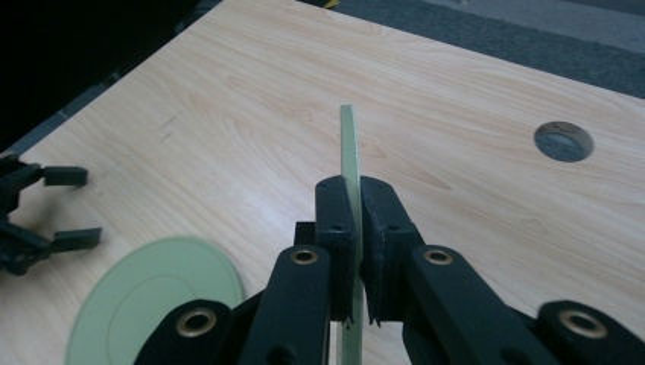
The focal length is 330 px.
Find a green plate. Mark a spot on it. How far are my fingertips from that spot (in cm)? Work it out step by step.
Where the fingertips would meet: pixel (348, 201), depth ≈ 11.2 cm
Green plate: pixel (178, 269), depth ≈ 30.3 cm
Forward = object depth − fingertip depth = 30.3 − 11.2 = 19.1 cm
Right of the fingertips ≈ -14.0 cm
Down from the fingertips ≈ 7.4 cm
Total distance = √(forward² + right² + down²) = √(19.1² + (-14.0)² + 7.4²) = 24.8 cm
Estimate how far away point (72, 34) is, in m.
0.69
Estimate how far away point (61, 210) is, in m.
0.38
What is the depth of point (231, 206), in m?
0.34
